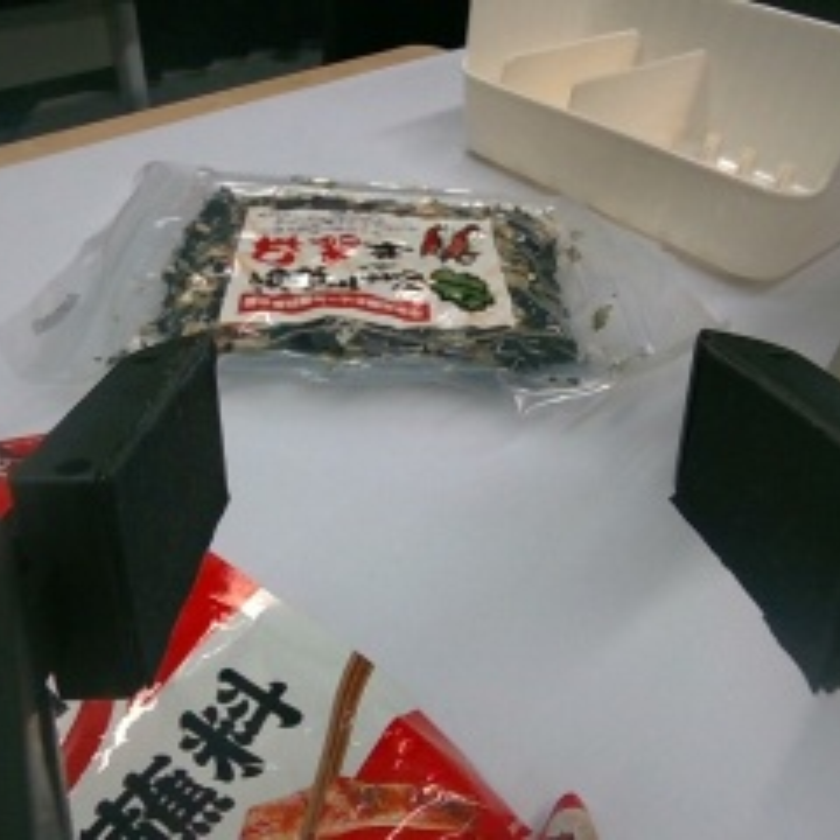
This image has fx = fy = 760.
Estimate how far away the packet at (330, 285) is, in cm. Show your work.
Real size ≈ 27.5 cm
Edges: (68, 268), (701, 309)
Size in pixels = sqrt((701 - 68)^2 + (309 - 268)^2) = 634 px
Depth = focal length * real size / size in pixels = 760 * 27.5 / 634 = 33.0 cm
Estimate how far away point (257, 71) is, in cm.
239.7
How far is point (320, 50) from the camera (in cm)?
256.3
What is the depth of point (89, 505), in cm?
7.2
